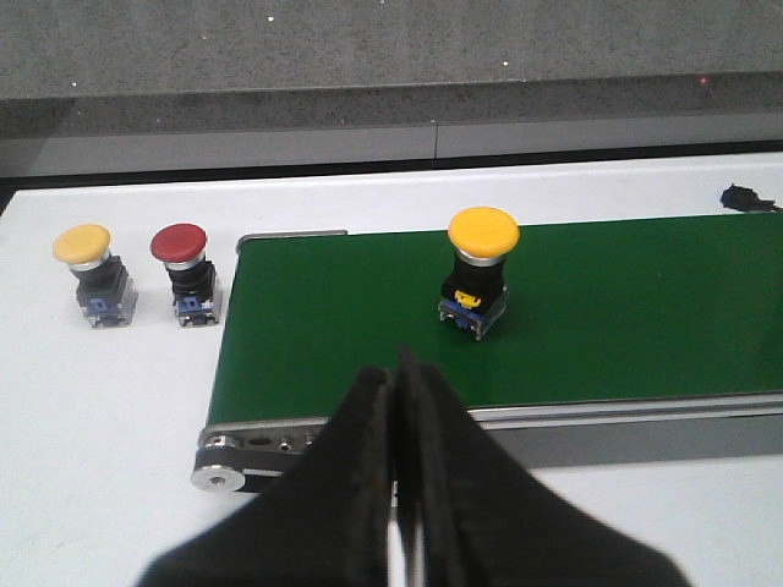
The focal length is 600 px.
depth of the small black connector at column 740, row 198: 54.9 centimetres.
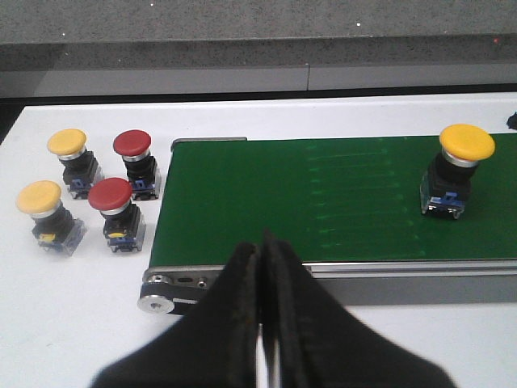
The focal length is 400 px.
depth of the yellow button at column 469, row 143: 30.7 centimetres.
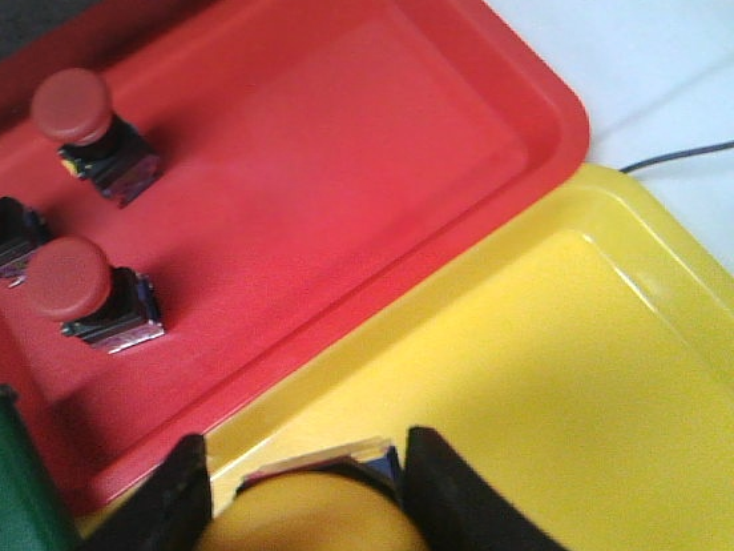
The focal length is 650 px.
depth of the yellow tray at column 567, row 352: 31.9 centimetres.
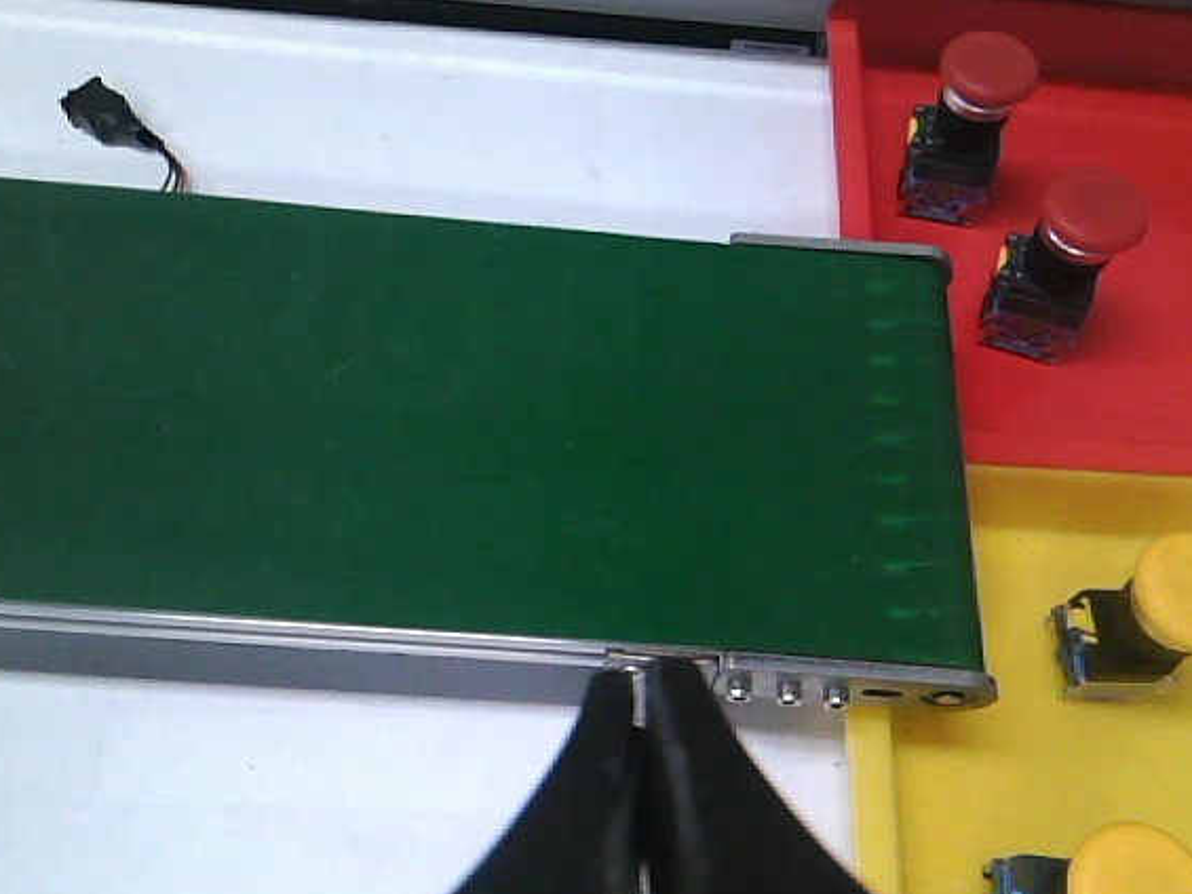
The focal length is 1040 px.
depth of the red tray at column 1190, row 372: 43.4 centimetres.
